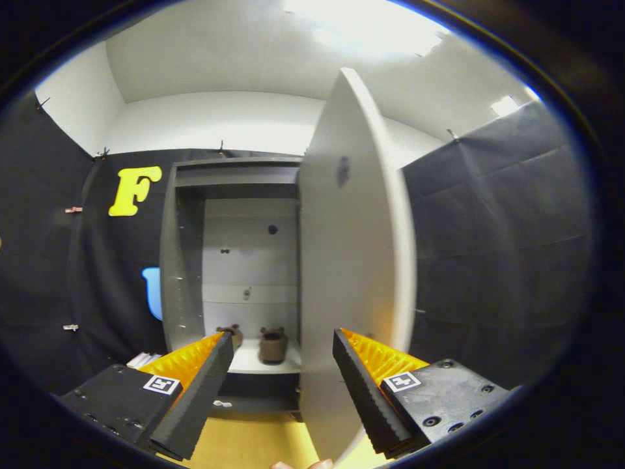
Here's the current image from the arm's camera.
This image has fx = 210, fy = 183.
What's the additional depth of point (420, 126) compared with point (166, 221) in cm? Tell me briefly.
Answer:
115.9 centimetres behind.
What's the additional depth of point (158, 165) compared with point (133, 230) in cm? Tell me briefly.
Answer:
Looks like 10.6 centimetres.
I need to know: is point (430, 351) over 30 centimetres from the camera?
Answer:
Yes.
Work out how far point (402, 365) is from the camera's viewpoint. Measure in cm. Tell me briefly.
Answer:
8.4 centimetres or so.
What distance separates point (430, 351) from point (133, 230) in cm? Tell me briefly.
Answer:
About 152.0 centimetres apart.
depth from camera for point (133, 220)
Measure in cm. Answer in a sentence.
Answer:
The camera is 70.1 centimetres from point (133, 220).
